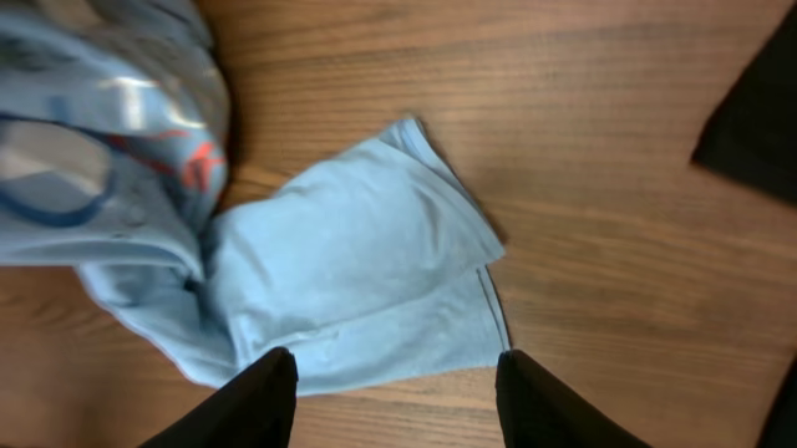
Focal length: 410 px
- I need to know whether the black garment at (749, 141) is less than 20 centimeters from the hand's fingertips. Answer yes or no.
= No.
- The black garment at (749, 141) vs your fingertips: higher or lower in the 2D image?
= Higher.
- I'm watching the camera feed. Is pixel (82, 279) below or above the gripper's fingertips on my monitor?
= Above.
